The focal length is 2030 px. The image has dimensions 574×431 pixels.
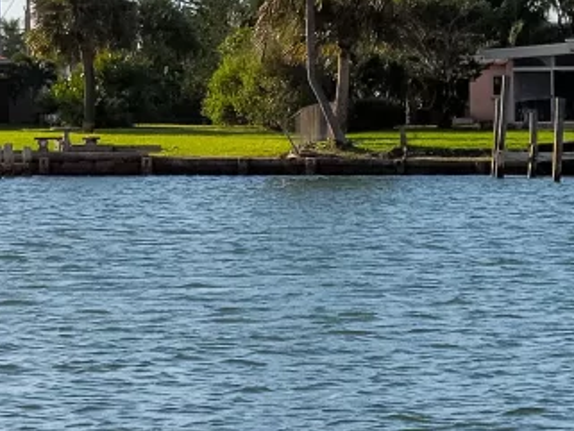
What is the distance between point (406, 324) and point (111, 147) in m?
33.7

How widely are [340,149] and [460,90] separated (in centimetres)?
1825

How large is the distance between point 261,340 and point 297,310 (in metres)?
3.11

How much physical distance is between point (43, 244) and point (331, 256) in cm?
637

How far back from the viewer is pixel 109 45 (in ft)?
242

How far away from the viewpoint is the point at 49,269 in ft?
109

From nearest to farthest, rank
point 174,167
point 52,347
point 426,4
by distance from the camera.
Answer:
point 52,347 → point 174,167 → point 426,4

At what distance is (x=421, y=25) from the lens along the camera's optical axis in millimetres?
69262

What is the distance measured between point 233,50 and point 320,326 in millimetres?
49248

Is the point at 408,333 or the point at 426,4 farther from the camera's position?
the point at 426,4

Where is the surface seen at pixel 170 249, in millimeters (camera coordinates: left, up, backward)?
(2048, -596, -36711)

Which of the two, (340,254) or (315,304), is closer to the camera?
(315,304)

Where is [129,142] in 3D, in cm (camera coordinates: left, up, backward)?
(486, 229, -6414)

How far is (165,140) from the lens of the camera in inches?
2552

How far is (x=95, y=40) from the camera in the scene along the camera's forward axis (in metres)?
73.1

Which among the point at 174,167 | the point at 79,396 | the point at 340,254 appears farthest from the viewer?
the point at 174,167

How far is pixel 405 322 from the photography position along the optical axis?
25459 mm

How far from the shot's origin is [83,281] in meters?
31.3

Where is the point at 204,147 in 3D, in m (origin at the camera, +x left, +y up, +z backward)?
(2.42, 2.02, -60.97)

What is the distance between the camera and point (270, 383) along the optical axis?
20.5 m

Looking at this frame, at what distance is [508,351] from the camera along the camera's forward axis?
22.5 m

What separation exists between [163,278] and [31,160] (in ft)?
86.3

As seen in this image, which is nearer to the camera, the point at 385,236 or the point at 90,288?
the point at 90,288
